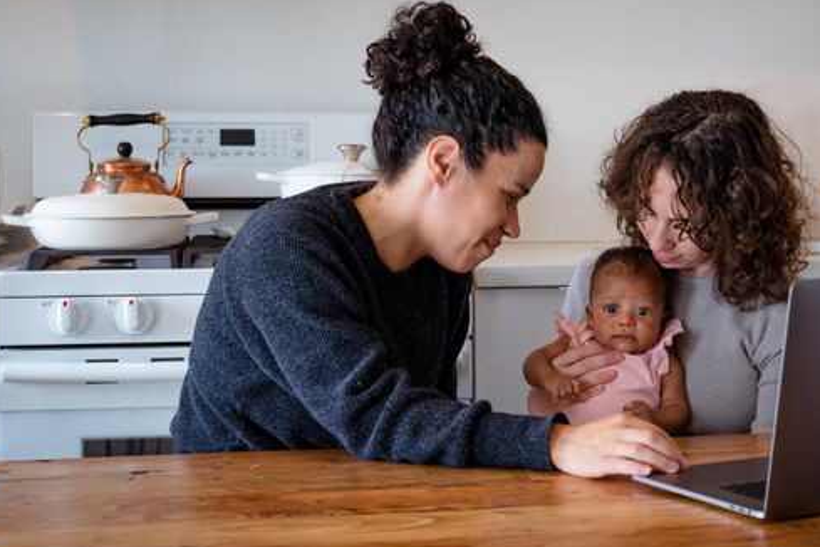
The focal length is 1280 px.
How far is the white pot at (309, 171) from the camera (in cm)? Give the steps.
Edge pixels: (255, 175), (365, 153)
Real size ≈ 23.1 cm
Apparent size = √((365 − 255)² + (175 − 153)²) = 112 px
Depth = focal length × real size / apparent size = 1280 × 23.1 / 112 = 264.0 cm
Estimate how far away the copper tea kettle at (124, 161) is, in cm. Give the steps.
Edge pixels: (86, 158), (190, 159)
Real size ≈ 21.7 cm
Apparent size = √((190 − 86)² + (159 − 158)²) = 104 px
Depth = focal length × real size / apparent size = 1280 × 21.7 / 104 = 267.1 cm
